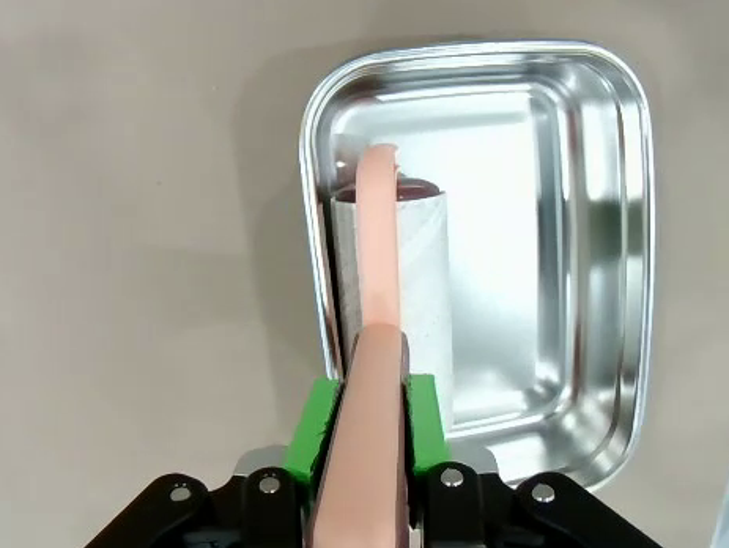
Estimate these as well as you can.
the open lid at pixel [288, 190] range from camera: not in view
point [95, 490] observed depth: 26.0 cm
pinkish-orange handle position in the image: [367, 499]
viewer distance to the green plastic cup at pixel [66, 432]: not in the image
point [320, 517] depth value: 10.0 cm
